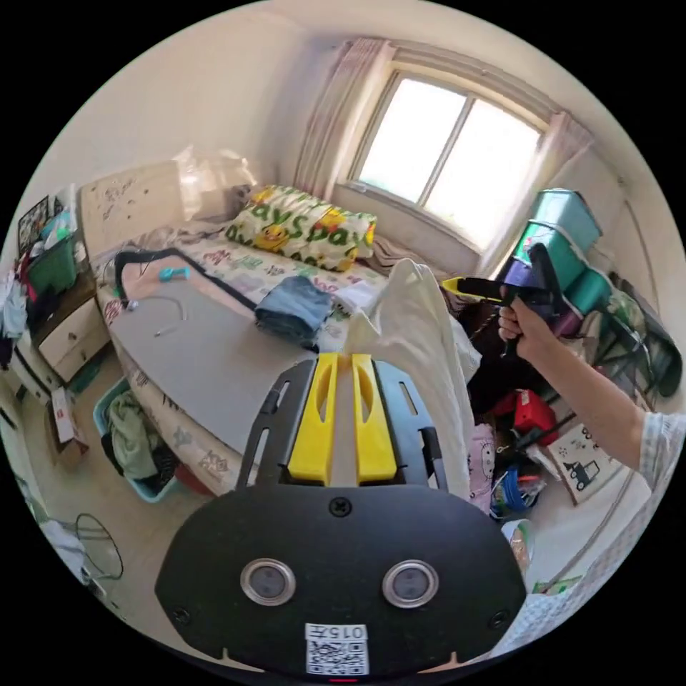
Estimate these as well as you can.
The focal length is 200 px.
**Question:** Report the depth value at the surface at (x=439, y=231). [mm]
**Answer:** It's about 1587 mm away.

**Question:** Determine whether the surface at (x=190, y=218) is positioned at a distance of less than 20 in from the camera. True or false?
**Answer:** False.

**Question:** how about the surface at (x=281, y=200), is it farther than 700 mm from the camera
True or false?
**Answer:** True.

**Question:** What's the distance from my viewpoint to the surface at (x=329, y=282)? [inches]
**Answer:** The depth is 52.0 in.

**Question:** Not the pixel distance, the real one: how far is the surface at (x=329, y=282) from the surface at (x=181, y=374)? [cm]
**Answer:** roughly 104.0 cm

